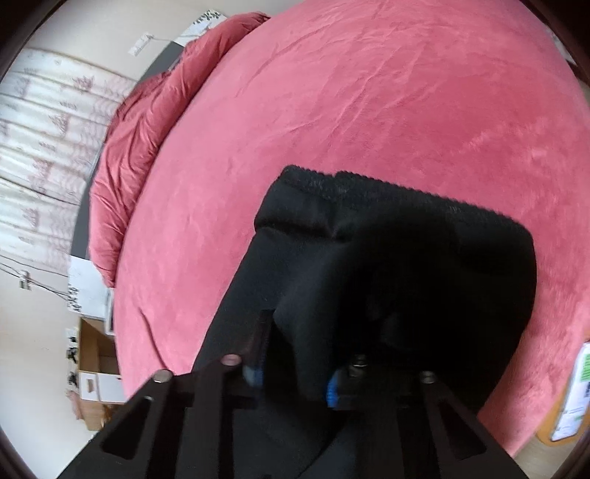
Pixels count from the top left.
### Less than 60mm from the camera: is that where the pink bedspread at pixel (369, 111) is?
No

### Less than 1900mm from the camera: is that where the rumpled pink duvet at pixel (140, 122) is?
Yes

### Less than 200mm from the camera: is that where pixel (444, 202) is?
Yes

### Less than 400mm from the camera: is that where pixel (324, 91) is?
Yes

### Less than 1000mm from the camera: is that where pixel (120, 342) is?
Yes

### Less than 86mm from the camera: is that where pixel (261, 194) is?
No

